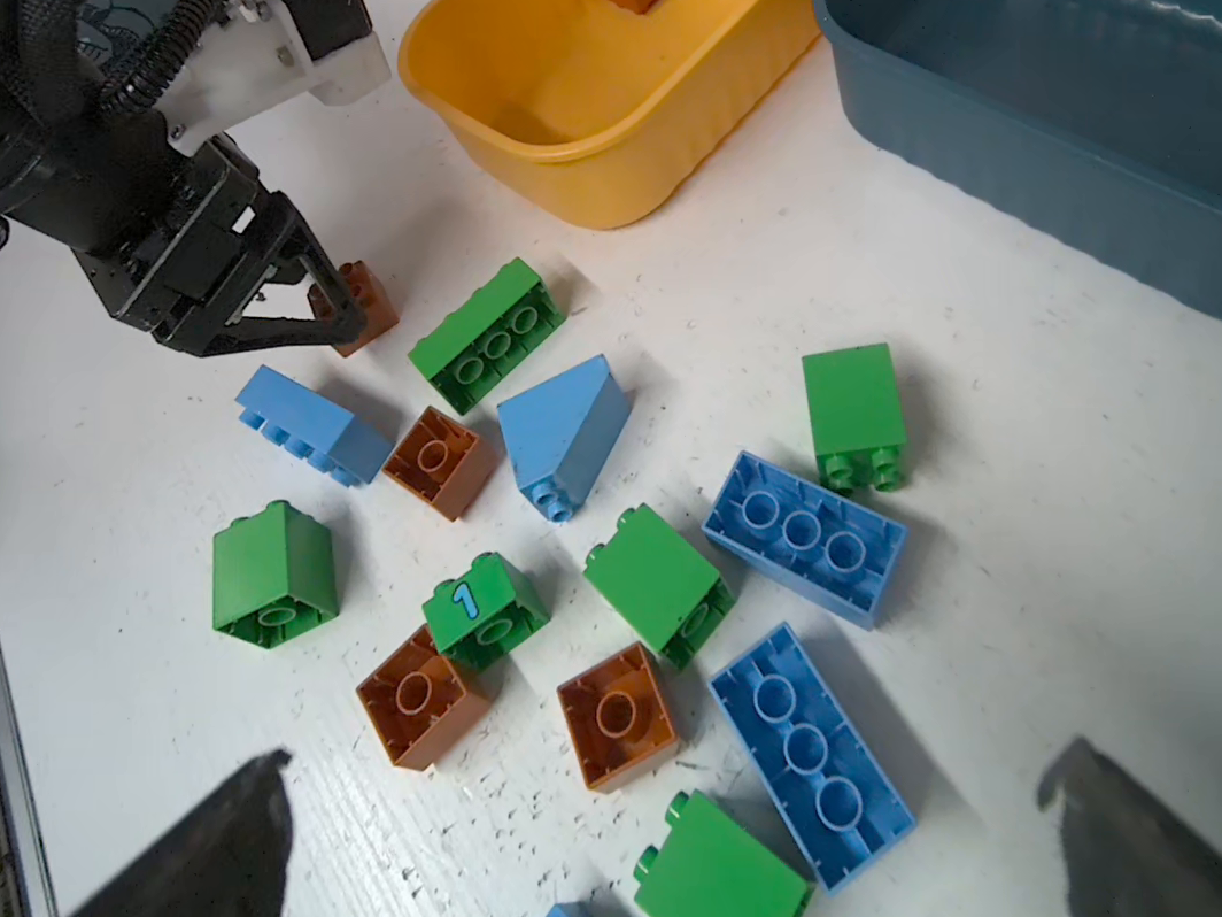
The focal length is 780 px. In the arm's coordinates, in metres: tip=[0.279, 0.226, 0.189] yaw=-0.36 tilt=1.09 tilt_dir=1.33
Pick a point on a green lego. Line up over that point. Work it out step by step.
Green lego: at (722, 895)
Where the gripper would land: (791, 861)
Error right in the image ≈ -0.019 m
Error up in the image ≈ -0.007 m
Image right, in the arm's axes = (cos(yaw), sin(yaw)) = (cos(-0.36), sin(-0.36)) = (0.936, -0.352)
Image up, in the arm's axes = (-sin(yaw), cos(yaw)) = (0.352, 0.936)
Move = error right × image right + error up × image up = -0.019 × (0.936, -0.352) + (-0.007) × (0.352, 0.936) = (-0.020, 0.000) m
Goal = tip + move = (0.279, 0.226) + (-0.020, 0.000) = (0.259, 0.226) m
Length of the move = √((-0.020)² + 0.000²) = 0.02000 m
Lined up already (within 0.02 m)? 0.02000 ≥ 0.02, so no
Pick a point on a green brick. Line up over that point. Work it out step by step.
Green brick: at (271, 551)
Where the gripper would land: (791, 861)
Error right in the image ≈ -0.193 m
Error up in the image ≈ 0.101 m
Image right, in the arm's axes = (cos(yaw), sin(yaw)) = (cos(-0.36), sin(-0.36)) = (0.936, -0.352)
Image up, in the arm's axes = (-sin(yaw), cos(yaw)) = (0.352, 0.936)
Move = error right × image right + error up × image up = -0.193 × (0.936, -0.352) + 0.101 × (0.352, 0.936) = (-0.145, 0.162) m
Goal = tip + move = (0.279, 0.226) + (-0.145, 0.162) = (0.134, 0.388) m
Length of the move = √((-0.145)² + 0.162²) = 0.217 m
Lined up already (within 0.02 m)? 0.217 ≥ 0.02, so no
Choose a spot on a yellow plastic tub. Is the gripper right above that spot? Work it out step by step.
Yellow plastic tub: at (585, 100)
Where the gripper would land: (791, 861)
Error right in the image ≈ -0.084 m
Error up in the image ≈ 0.343 m
Image right, in the arm's axes = (cos(yaw), sin(yaw)) = (cos(-0.36), sin(-0.36)) = (0.936, -0.352)
Image up, in the arm's axes = (-sin(yaw), cos(yaw)) = (0.352, 0.936)
Move = error right × image right + error up × image up = -0.084 × (0.936, -0.352) + 0.343 × (0.352, 0.936) = (0.042, 0.351) m
Goal = tip + move = (0.279, 0.226) + (0.042, 0.351) = (0.321, 0.577) m
Length of the move = √(0.042² + 0.351²) = 0.354 m
Lined up (within 0.02 m)? 0.354 ≥ 0.02, so no
